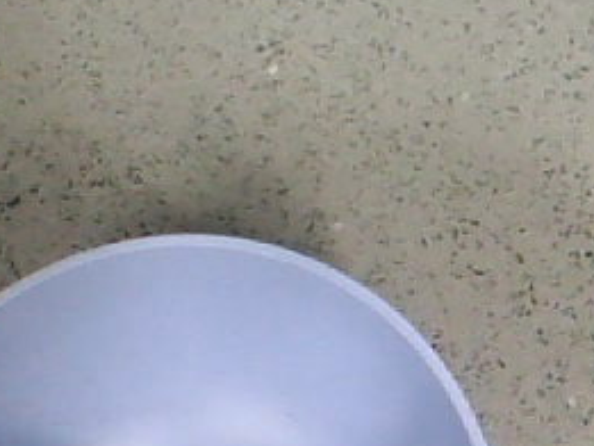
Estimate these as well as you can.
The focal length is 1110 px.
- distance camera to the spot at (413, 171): 13.8 inches.
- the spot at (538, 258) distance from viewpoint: 13.1 inches.
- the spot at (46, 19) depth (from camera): 15.4 inches.
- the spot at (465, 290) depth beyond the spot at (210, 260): 2.3 inches.
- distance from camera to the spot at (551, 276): 13.0 inches.
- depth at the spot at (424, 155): 13.8 inches.
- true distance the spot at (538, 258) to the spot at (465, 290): 0.9 inches.
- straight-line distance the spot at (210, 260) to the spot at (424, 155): 4.1 inches.
